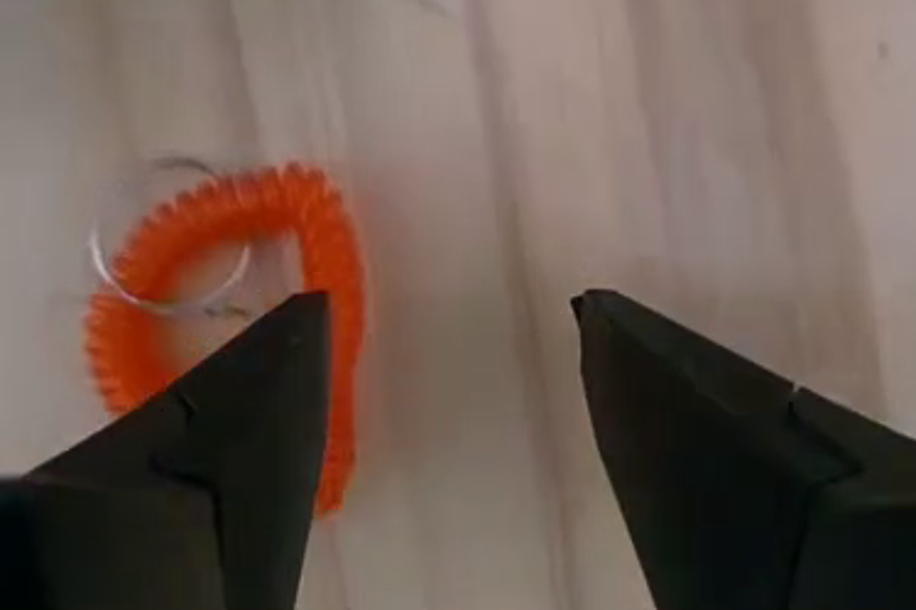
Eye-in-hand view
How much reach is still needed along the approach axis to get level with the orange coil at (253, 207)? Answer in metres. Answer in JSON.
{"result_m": 0.019}
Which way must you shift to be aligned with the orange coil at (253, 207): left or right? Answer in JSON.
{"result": "left"}
